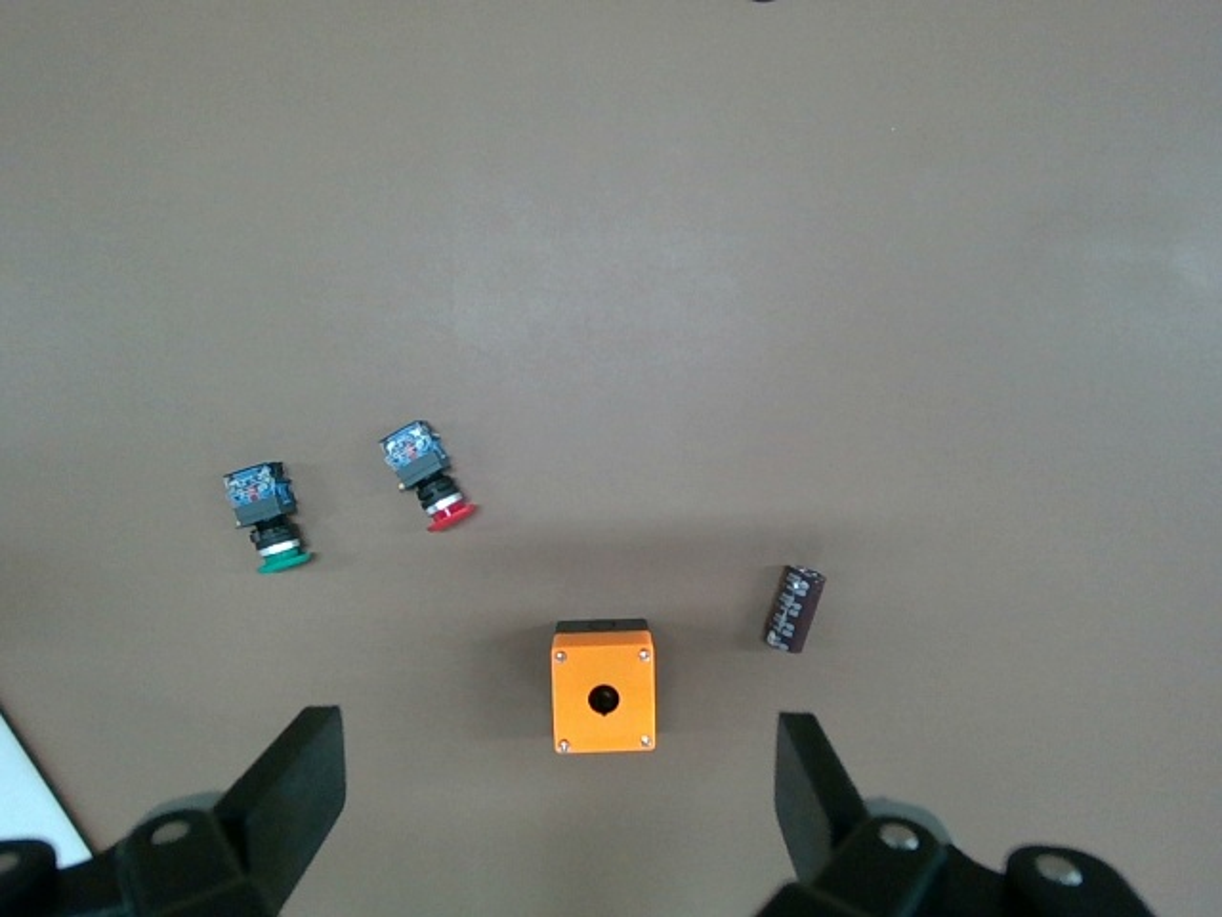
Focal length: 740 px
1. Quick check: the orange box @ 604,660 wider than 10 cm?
No.
